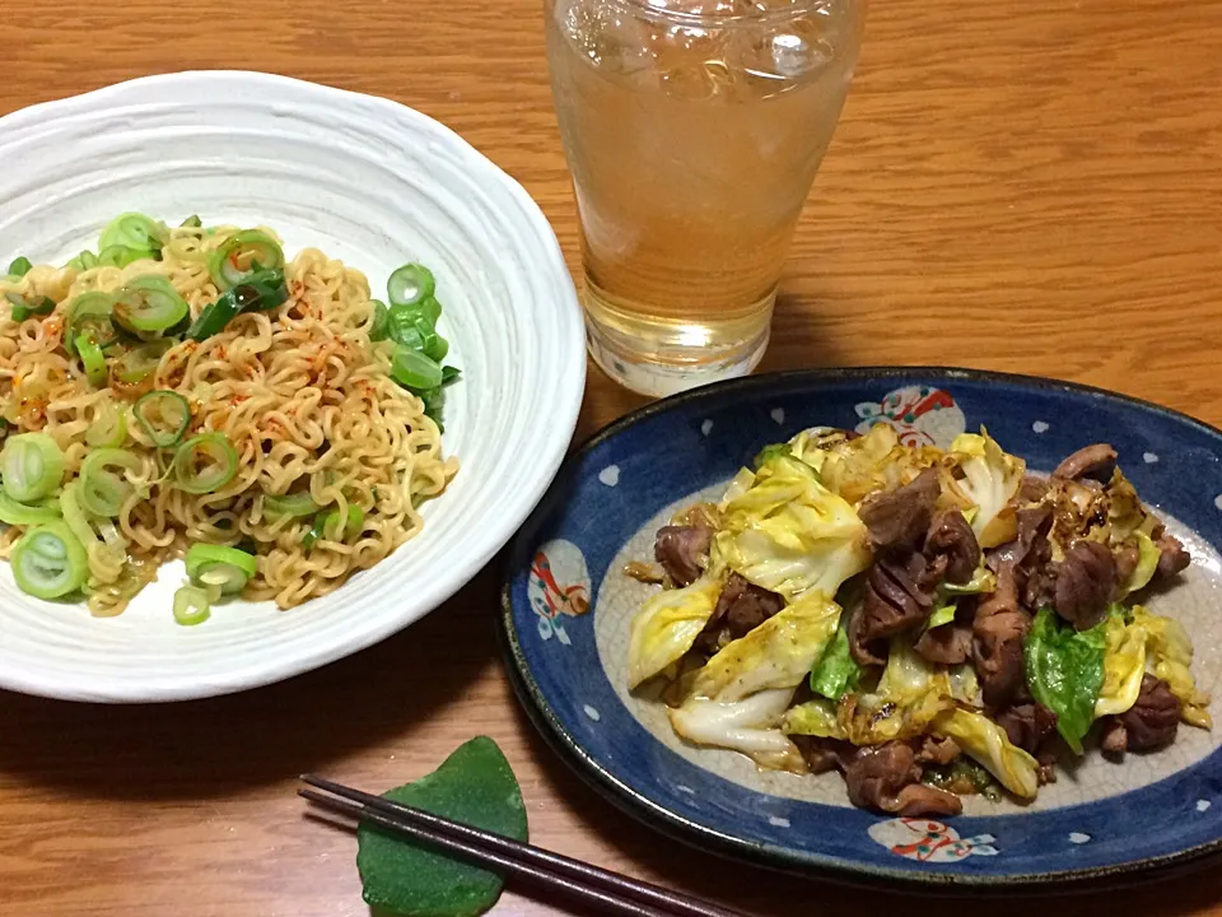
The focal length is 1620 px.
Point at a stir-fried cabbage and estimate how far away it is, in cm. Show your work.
Position in the image: (792, 531)
Opposite edges: (724, 501), (866, 567)
Size in pixels = √((866 − 724)² + (567 − 501)²) = 157 px
Real size ≈ 4.4 cm
Depth = focal length × real size / size in pixels = 1620 × 4.4 / 157 = 45.4 cm
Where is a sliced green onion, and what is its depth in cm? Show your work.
Position in the image: (241, 301)
Opposite edges: (187, 334), (283, 278)
Size in pixels = √((283 − 187)² + (334 − 278)²) = 111 px
Real size ≈ 3.4 cm
Depth = focal length × real size / size in pixels = 1620 × 3.4 / 111 = 49.6 cm
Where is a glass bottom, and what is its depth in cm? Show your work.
Position in the image: (672, 343)
Opposite edges: (586, 340), (766, 348)
Size in pixels = √((766 − 586)² + (348 − 340)²) = 180 px
Real size ≈ 5.9 cm
Depth = focal length × real size / size in pixels = 1620 × 5.9 / 180 = 53.1 cm
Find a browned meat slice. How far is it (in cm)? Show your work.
Position in the image: (1001, 641)
Opposite edges: (997, 706), (1004, 564)
Size in pixels = √((1004 − 997)² + (706 − 564)²) = 142 px
Real size ≈ 3.8 cm
Depth = focal length × real size / size in pixels = 1620 × 3.8 / 142 = 43.4 cm
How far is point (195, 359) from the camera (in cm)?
49.5
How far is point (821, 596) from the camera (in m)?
0.45
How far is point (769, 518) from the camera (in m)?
0.46
